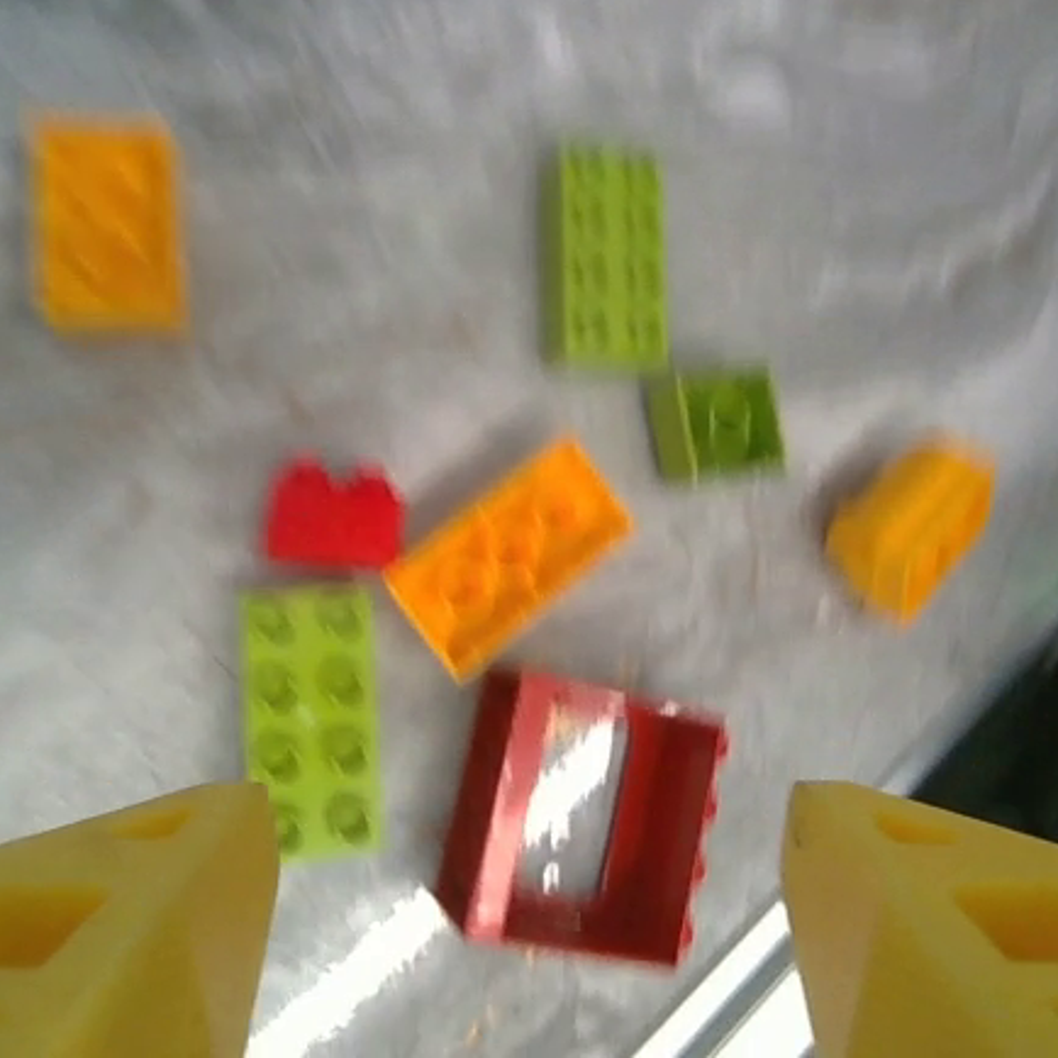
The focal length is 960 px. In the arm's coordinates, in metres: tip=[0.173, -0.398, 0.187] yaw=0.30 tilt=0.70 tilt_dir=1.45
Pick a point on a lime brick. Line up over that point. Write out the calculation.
Lime brick: pixel (310, 715)
Where the gripper would land: (326, 727)
Offset right in the image ≈ -0.004 m
Offset up in the image ≈ 0.003 m
Image right, in the arm's axes = (cos(yaw), sin(yaw)) = (cos(0.30), sin(0.30)) = (0.955, 0.296)
Image up, in the arm's axes = (-sin(yaw), cos(yaw)) = (-0.296, 0.955)
Move = offset right × image right + offset up × image up = -0.004 × (0.955, 0.296) + 0.003 × (-0.296, 0.955) = (-0.005, 0.002) m
New position = tip + move = (0.173, -0.398) + (-0.005, 0.002) = (0.168, -0.396) m
Distance to move = √((-0.005)² + 0.002²) = 0.005 m
Lined up already (within 0.02 m)? 0.005 < 0.02, so yes
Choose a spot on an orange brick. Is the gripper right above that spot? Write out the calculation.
Orange brick: pixel (503, 554)
Where the gripper would land: (326, 727)
Offset right in the image ≈ 0.045 m
Offset up in the image ≈ 0.044 m
Image right, in the arm's axes = (cos(yaw), sin(yaw)) = (cos(0.30), sin(0.30)) = (0.955, 0.296)
Image up, in the arm's axes = (-sin(yaw), cos(yaw)) = (-0.296, 0.955)
Move = offset right × image right + offset up × image up = 0.045 × (0.955, 0.296) + 0.044 × (-0.296, 0.955) = (0.030, 0.055) m
New position = tip + move = (0.173, -0.398) + (0.030, 0.055) = (0.203, -0.343) m
Distance to move = √(0.030² + 0.055²) = 0.063 m
Lined up (within 0.02 m)? 0.063 ≥ 0.02, so no
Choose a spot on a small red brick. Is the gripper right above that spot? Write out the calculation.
Small red brick: pixel (335, 513)
Where the gripper would land: (326, 727)
Offset right in the image ≈ -0.001 m
Offset up in the image ≈ 0.051 m
Image right, in the arm's axes = (cos(yaw), sin(yaw)) = (cos(0.30), sin(0.30)) = (0.955, 0.296)
Image up, in the arm's axes = (-sin(yaw), cos(yaw)) = (-0.296, 0.955)
Move = offset right × image right + offset up × image up = -0.001 × (0.955, 0.296) + 0.051 × (-0.296, 0.955) = (-0.016, 0.048) m
New position = tip + move = (0.173, -0.398) + (-0.016, 0.048) = (0.157, -0.350) m
Distance to move = √((-0.016)² + 0.048²) = 0.051 m
Lined up (within 0.02 m)? 0.051 ≥ 0.02, so no
